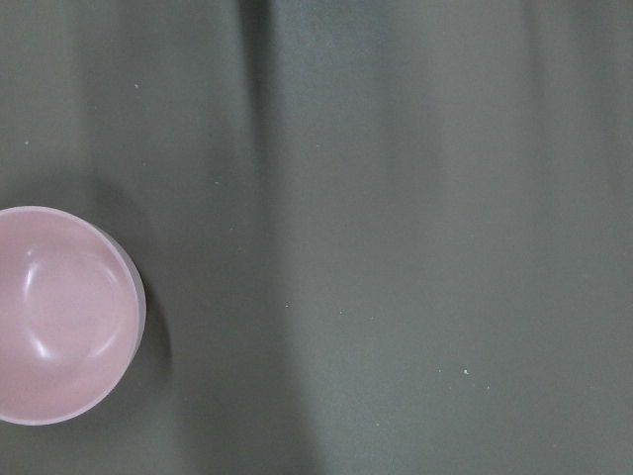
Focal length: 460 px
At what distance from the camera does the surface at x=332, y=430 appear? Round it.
roughly 33cm

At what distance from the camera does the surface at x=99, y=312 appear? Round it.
roughly 33cm

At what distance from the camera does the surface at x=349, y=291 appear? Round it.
roughly 33cm

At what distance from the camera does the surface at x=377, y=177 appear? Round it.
roughly 33cm

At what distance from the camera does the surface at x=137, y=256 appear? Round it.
roughly 34cm

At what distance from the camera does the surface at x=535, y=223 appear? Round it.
roughly 33cm

